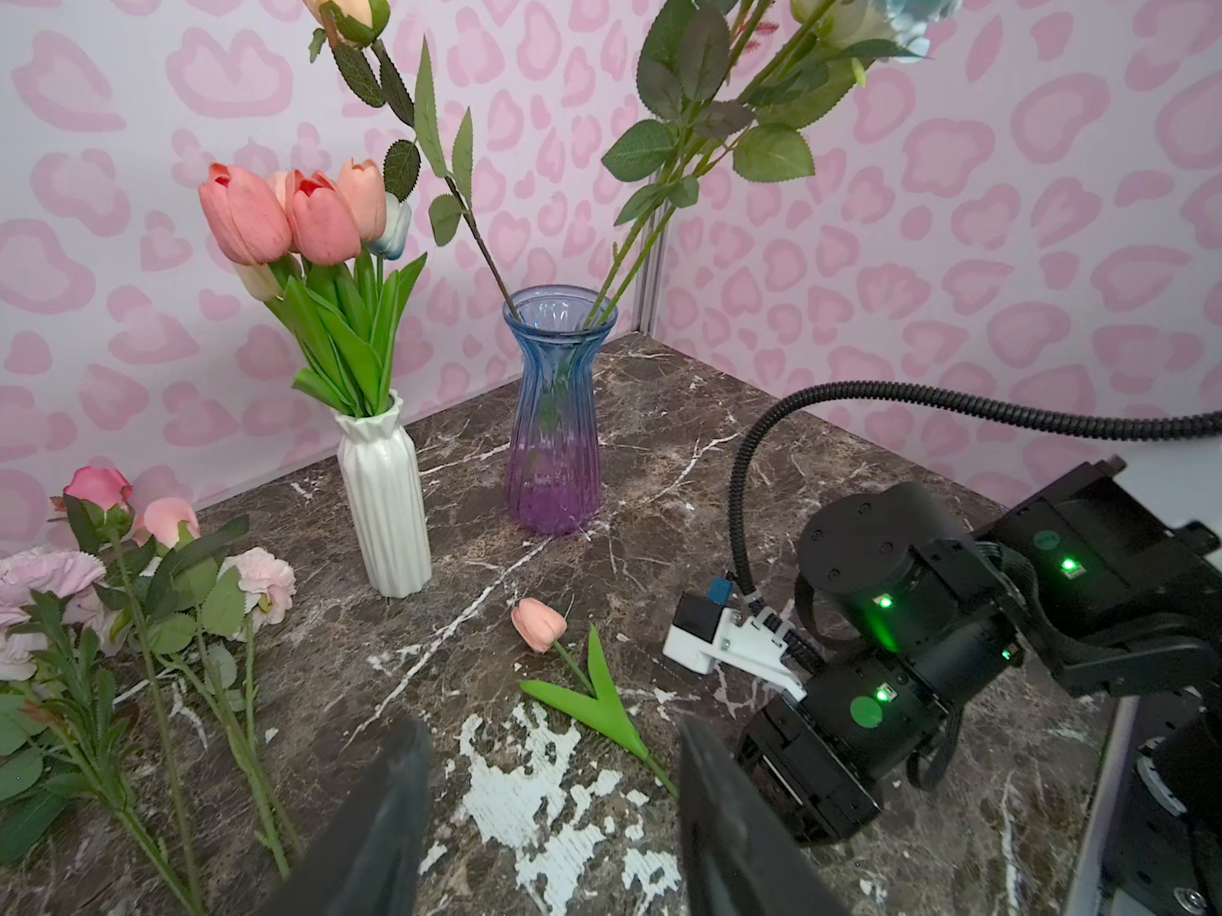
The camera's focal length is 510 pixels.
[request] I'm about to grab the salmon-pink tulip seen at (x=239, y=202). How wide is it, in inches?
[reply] I'd put it at 1.4 inches.
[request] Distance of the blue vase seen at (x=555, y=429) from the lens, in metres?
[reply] Somewhere near 0.483 metres.
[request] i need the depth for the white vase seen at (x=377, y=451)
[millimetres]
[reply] The white vase seen at (x=377, y=451) sits about 391 millimetres away.
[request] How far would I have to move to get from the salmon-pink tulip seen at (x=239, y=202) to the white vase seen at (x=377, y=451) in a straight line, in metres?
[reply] Close to 0.180 metres.
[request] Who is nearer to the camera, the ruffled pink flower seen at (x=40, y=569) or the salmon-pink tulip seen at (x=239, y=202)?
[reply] The salmon-pink tulip is the nearer one.
